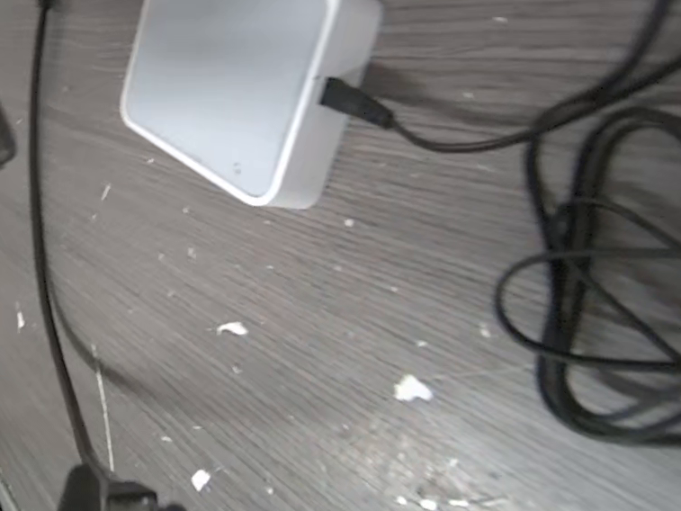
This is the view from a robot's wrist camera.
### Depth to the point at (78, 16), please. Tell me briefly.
About 31.9 cm from the camera.

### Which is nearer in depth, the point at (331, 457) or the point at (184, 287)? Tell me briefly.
Looks like the point at (331, 457).

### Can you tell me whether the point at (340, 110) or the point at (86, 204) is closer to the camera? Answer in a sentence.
The point at (340, 110) is nearer.

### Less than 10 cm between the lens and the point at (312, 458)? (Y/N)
N

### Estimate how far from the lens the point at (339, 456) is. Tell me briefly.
Roughly 20.7 cm.

